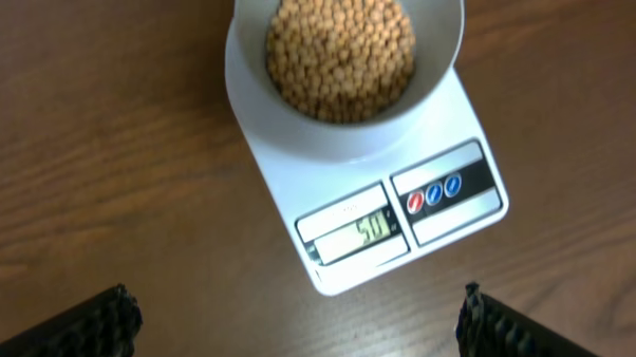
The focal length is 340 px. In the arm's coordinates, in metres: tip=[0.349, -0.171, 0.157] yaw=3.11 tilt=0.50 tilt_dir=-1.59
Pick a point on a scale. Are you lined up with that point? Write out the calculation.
Scale: pixel (374, 209)
Going straight down, the gripper lands at: (301, 248)
Gap right in the image ≈ 0.051 m
Gap up in the image ≈ 0.028 m
Image right, in the arm's axes = (cos(yaw), sin(yaw)) = (cos(3.11), sin(3.11)) = (-1.000, 0.032)
Image up, in the arm's axes = (-sin(yaw), cos(yaw)) = (-0.032, -1.000)
Move = gap right × image right + gap up × image up = 0.051 × (-1.000, 0.032) + 0.028 × (-0.032, -1.000) = (-0.052, -0.026) m
New position = tip + move = (0.349, -0.171) + (-0.052, -0.026) = (0.297, -0.197) m
Distance to move = √((-0.052)² + (-0.026)²) = 0.058 m
Lined up (within 0.02 m)? 0.058 ≥ 0.02, so no
